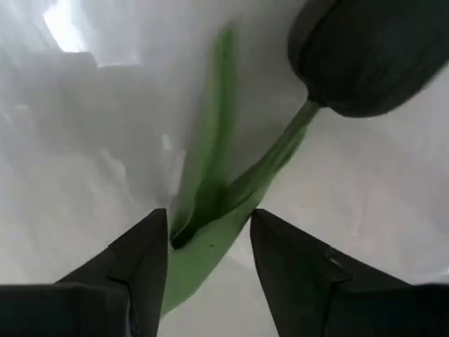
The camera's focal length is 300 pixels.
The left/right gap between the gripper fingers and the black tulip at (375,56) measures 42 mm to the right.
